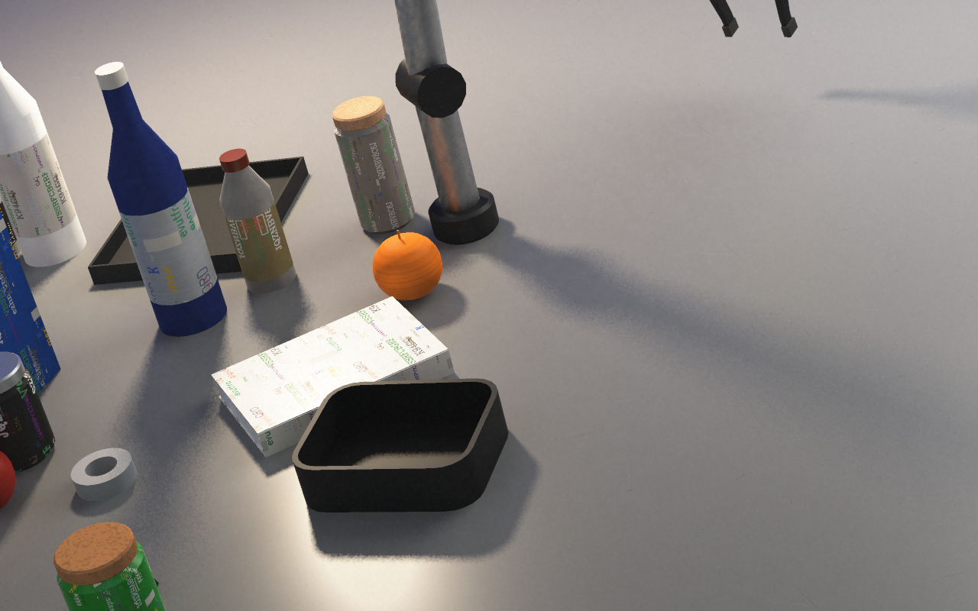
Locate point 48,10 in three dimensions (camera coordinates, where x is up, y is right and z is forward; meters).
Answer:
(0.462, -0.690, 3.184)

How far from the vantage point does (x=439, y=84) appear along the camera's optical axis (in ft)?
7.002

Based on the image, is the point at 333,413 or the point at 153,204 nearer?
the point at 333,413

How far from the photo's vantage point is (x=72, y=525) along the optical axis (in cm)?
191.4

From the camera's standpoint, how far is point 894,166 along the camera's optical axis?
216.6cm

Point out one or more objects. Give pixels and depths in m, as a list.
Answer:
- tray (401, 446): 1.902 m
- book (325, 364): 2.011 m

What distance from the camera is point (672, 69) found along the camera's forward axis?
249.5cm

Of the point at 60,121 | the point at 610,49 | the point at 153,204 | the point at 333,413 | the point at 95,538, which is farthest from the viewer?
the point at 60,121

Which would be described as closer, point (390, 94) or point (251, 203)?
point (251, 203)

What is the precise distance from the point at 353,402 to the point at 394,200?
39.0cm

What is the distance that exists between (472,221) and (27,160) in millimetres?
533

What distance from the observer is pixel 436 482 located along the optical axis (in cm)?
178.7

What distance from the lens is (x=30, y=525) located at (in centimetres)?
193.0

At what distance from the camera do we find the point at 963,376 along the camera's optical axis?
180.8 cm

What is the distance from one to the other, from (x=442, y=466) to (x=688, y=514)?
220 mm

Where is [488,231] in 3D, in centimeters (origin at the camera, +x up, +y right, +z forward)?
(8.1, 0.0, 222.4)

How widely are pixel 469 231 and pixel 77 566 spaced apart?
705 mm

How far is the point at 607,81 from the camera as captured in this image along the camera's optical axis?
8.228 ft
